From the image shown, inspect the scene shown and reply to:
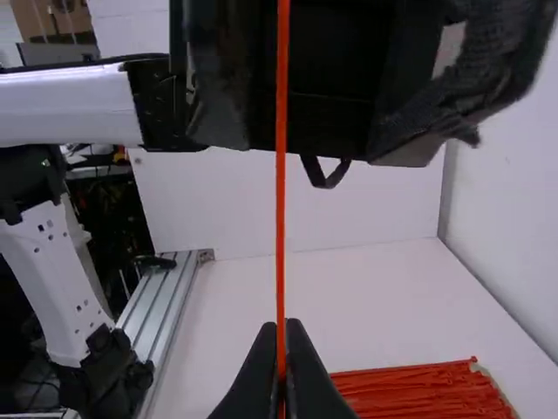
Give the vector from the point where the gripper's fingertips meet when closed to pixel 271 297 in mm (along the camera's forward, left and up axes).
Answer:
(679, 20, -154)

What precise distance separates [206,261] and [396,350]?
52.6 cm

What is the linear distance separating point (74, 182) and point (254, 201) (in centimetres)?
122.8

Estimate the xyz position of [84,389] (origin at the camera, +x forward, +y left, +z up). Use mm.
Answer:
(414, 240, -215)

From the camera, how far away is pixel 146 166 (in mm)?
820

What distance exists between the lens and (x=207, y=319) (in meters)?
0.724

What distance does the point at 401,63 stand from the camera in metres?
0.092

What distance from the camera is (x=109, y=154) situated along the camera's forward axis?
1.614m

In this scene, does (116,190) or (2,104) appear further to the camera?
(116,190)

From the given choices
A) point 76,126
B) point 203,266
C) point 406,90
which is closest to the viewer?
point 406,90

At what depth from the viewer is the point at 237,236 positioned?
2.985 feet

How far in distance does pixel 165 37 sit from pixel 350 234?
2.097ft

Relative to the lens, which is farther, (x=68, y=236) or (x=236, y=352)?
(x=236, y=352)

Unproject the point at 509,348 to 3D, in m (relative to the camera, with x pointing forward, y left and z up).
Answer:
(0.590, -0.400, -0.236)

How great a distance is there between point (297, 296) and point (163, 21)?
2.126 feet

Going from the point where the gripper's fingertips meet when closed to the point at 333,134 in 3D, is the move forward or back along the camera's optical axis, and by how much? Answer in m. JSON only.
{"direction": "forward", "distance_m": 0.021}

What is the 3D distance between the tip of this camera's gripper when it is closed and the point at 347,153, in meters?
0.064

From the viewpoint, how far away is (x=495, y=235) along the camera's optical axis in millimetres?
716

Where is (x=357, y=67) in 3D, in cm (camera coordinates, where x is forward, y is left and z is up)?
(11.1, -2.5, 4.8)

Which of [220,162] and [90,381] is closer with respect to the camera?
[90,381]

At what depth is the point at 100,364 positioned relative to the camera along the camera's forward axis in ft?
1.398

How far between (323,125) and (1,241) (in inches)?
14.67

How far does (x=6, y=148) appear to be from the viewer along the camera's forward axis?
1.041 ft

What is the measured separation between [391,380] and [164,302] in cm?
47.0

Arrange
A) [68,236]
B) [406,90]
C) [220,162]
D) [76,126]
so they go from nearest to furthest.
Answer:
[406,90] < [76,126] < [68,236] < [220,162]

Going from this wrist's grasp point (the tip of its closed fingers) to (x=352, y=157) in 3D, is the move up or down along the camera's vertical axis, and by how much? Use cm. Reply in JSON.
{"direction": "up", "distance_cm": 5.4}

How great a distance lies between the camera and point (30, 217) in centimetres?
33.7
